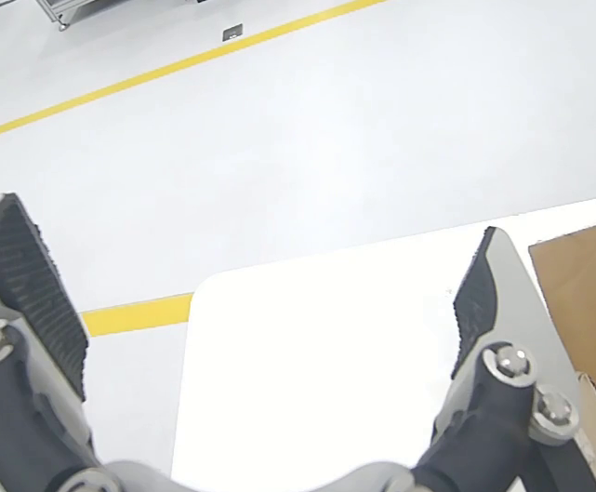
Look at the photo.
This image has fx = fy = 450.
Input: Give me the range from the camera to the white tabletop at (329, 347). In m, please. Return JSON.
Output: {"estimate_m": 0.58}
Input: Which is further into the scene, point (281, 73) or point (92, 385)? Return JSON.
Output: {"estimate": "point (281, 73)"}
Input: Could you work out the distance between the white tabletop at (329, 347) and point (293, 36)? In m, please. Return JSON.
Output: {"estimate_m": 1.91}
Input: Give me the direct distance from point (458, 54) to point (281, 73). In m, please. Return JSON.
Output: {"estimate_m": 0.75}
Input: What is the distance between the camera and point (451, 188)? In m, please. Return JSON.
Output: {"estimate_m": 1.40}
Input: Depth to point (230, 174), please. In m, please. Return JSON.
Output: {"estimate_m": 1.70}
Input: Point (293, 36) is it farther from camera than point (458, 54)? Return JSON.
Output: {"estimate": true}
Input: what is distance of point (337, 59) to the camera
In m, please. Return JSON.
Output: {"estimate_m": 1.91}
